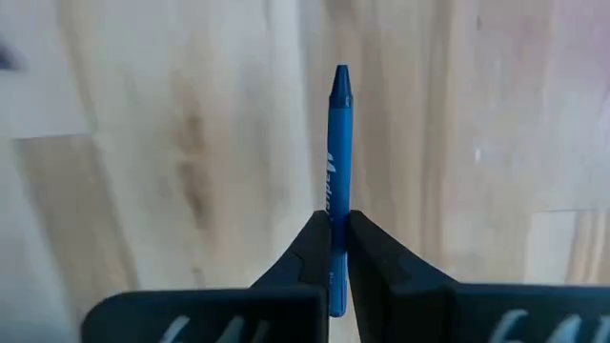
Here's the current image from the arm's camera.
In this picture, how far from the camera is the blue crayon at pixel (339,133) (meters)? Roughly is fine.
0.09 meters
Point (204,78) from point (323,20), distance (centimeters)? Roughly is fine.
5 centimeters
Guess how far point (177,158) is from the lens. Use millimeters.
133 millimeters
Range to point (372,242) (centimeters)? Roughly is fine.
8 centimeters
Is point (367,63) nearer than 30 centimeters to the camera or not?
yes
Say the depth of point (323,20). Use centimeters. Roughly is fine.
11 centimeters
